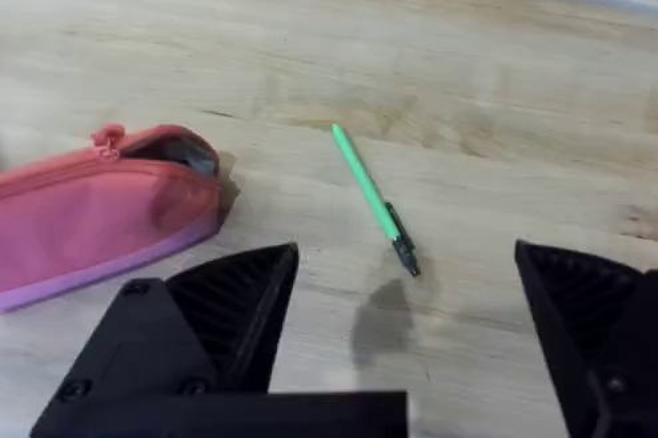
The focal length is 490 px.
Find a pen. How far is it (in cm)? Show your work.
Position in the image: (372, 196)
Edges: (336, 124), (418, 275)
Apparent span = sqrt((418 - 336)**2 + (275 - 124)**2) = 172 px
True span ~ 14.5 cm
Distance = focal length * true span / apparent span = 490 * 14.5 / 172 = 41.3 cm
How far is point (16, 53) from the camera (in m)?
0.46
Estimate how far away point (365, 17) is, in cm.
44.6
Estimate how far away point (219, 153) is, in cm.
42.2
